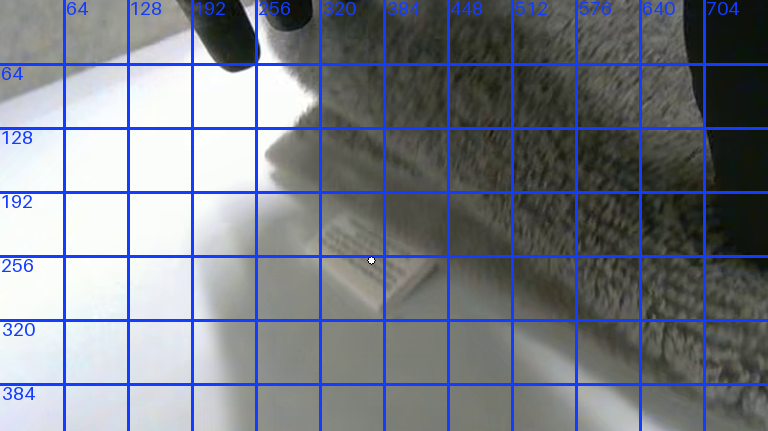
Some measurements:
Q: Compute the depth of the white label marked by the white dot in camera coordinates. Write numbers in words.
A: Three hundred sixty millimetres.
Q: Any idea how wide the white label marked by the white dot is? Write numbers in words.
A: Forty-four millimetres.
